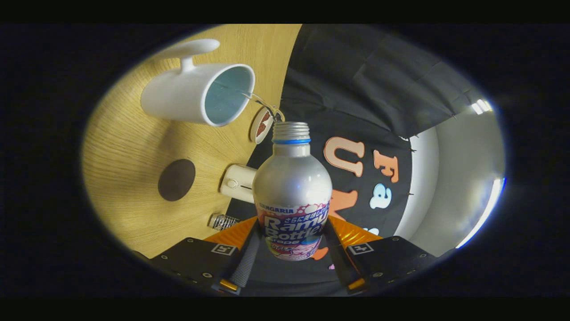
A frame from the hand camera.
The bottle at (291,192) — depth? Its depth is about 0.094 meters.
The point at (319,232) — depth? Its depth is about 0.118 meters.
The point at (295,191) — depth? Its depth is about 0.094 meters.
